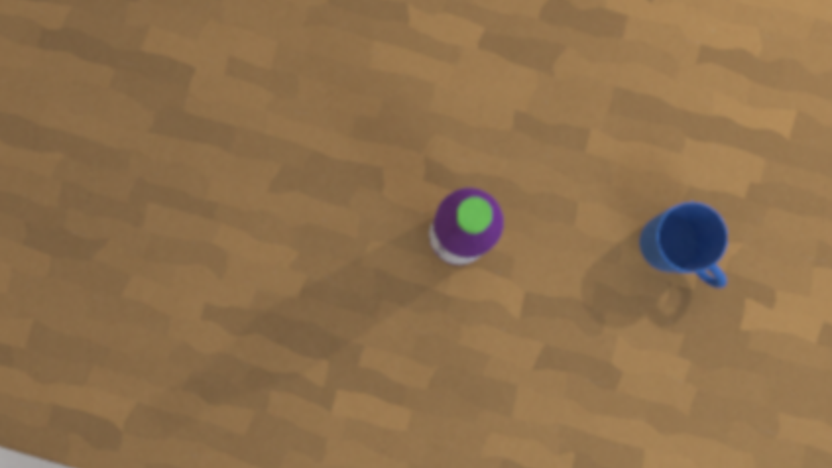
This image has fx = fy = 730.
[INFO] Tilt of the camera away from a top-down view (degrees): 6
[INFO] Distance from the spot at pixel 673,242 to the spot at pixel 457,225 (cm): 31.0
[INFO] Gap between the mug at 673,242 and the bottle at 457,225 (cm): 17.0
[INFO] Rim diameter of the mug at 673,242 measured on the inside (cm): 7.1
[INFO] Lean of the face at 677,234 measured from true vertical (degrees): 90
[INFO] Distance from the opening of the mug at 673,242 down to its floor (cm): 6.7
